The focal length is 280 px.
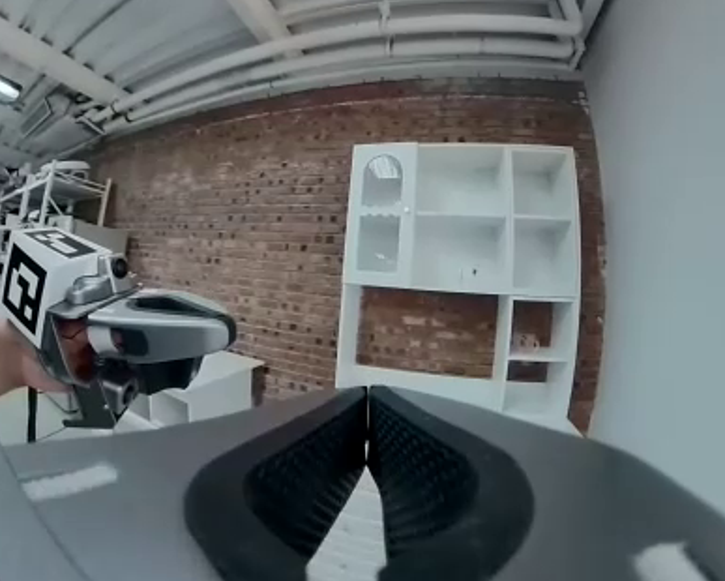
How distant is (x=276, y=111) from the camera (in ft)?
5.405

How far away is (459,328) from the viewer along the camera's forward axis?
4.564 ft

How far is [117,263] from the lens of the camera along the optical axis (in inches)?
8.31

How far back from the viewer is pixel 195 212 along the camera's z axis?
1830 millimetres

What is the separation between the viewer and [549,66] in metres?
1.059

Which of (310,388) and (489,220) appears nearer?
(489,220)

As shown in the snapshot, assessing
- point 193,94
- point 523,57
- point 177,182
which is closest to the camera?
point 523,57

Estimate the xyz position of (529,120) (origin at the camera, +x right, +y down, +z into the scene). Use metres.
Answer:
(0.920, -0.907, 1.248)

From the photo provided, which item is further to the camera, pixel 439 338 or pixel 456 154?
pixel 439 338

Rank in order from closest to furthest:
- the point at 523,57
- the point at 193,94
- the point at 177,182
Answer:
the point at 523,57, the point at 193,94, the point at 177,182

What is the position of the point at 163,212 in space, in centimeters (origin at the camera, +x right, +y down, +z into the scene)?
(-156.3, -56.7, 192.6)

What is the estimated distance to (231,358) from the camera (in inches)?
63.72

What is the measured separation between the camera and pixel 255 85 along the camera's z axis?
150.8cm

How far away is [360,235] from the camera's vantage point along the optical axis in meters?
1.198

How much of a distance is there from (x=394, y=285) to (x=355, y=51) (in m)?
1.257

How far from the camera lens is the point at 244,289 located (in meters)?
1.723

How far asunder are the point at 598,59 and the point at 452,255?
1361mm

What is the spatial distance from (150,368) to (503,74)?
1957 mm

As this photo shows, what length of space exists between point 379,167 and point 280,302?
96.1 cm

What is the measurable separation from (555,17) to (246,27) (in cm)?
189.0

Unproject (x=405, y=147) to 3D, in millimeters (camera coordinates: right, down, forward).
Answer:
(186, -617, 1123)

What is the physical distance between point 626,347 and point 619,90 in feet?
3.895

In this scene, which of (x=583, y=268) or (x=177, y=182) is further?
(x=177, y=182)
